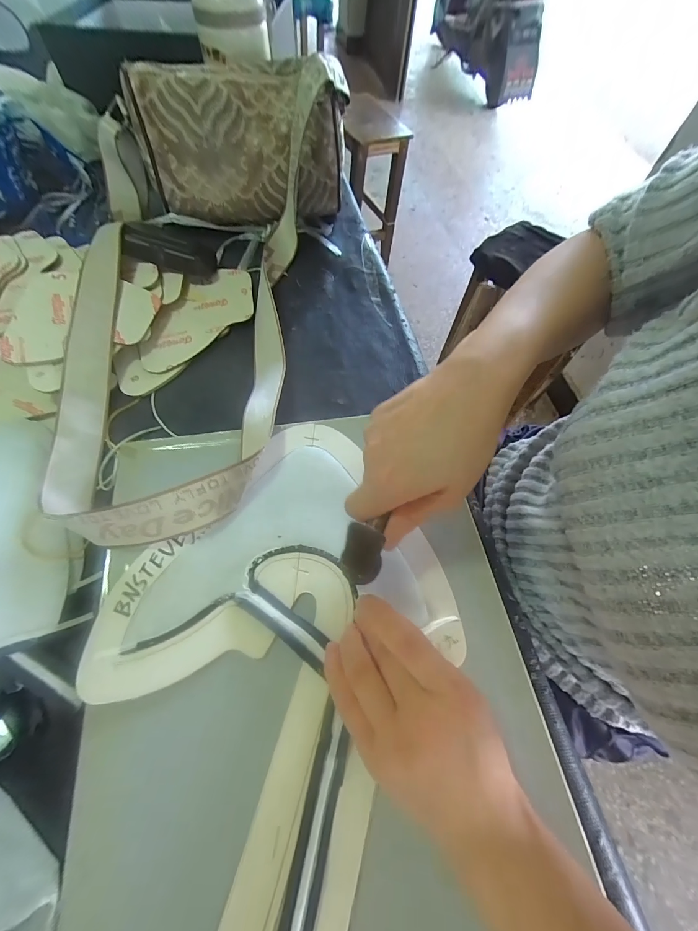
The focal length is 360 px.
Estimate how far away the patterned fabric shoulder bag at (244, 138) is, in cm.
43.0
